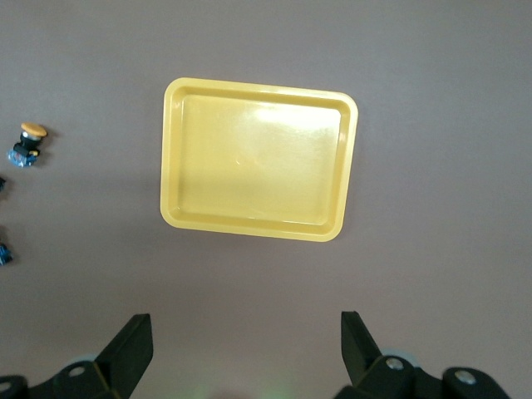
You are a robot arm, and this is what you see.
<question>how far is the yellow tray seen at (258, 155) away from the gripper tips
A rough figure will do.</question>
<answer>roughly 0.45 m</answer>
